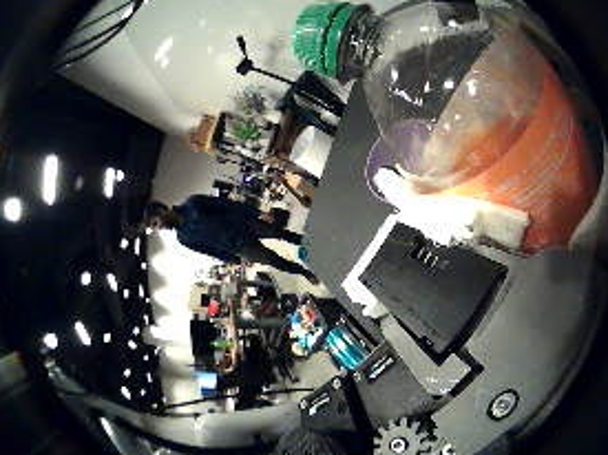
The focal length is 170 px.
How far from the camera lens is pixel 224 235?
1378 mm

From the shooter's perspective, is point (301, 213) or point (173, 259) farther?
point (173, 259)

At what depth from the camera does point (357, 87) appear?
0.588 meters

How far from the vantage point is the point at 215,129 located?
1737 millimetres

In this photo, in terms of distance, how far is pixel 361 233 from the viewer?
1.422ft

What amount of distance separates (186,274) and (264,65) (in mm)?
5436

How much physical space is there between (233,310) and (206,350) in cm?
70.9

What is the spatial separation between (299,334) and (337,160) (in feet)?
5.180

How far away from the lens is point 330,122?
1256 mm

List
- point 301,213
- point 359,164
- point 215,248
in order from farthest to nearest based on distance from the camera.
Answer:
1. point 301,213
2. point 215,248
3. point 359,164

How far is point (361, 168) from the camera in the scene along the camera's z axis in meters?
0.482

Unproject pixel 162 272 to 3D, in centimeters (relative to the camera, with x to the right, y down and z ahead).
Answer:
(-418.6, 137.3, 415.2)

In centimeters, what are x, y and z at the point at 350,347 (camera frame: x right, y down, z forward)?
(14.5, 39.2, 47.8)

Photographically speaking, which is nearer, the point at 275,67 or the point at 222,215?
the point at 275,67

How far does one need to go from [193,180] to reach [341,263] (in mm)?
5138

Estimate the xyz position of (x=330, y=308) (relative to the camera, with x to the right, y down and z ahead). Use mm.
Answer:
(239, 749, 1504)

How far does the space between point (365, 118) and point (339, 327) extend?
0.734 metres

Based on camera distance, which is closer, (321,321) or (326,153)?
(326,153)

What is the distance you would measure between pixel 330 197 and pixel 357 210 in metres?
0.147

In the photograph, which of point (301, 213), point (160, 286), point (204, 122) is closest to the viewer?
point (204, 122)

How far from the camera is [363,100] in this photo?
53.4cm

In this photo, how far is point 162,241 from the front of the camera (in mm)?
4032

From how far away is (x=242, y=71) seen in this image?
0.661m
